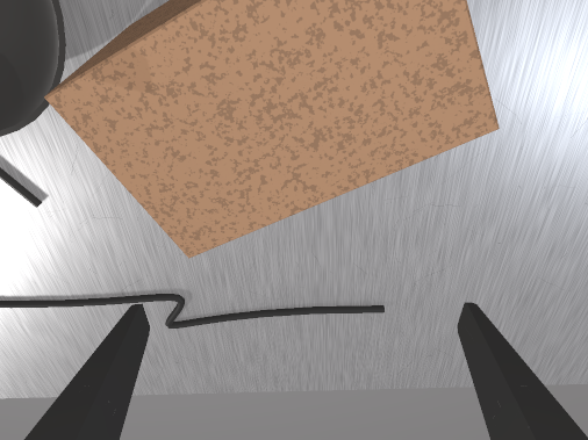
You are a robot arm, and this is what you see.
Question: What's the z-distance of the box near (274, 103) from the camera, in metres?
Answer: 0.15m

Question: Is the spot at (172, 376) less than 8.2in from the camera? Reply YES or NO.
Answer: NO

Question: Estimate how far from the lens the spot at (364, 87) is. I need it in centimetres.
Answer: 14cm

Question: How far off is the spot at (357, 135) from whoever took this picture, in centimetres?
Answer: 16cm

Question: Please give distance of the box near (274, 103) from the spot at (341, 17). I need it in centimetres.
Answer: 3cm

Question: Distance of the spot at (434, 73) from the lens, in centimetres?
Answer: 14cm

